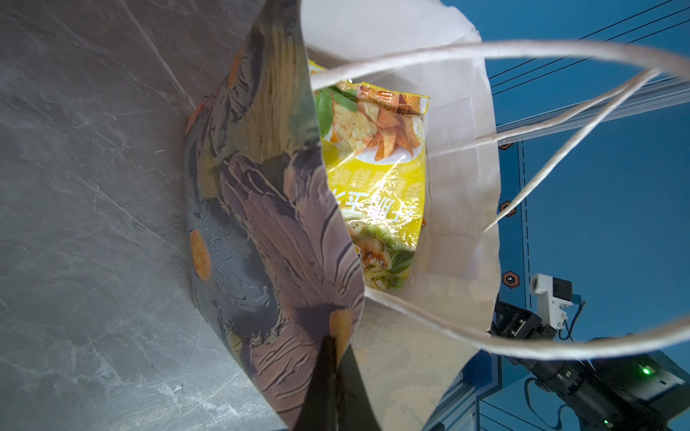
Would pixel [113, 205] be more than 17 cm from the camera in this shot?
Yes
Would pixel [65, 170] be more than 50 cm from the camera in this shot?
No
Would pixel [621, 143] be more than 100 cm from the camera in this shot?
No
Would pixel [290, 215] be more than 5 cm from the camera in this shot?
Yes
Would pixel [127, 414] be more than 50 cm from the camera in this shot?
No
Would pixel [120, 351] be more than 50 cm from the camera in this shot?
No
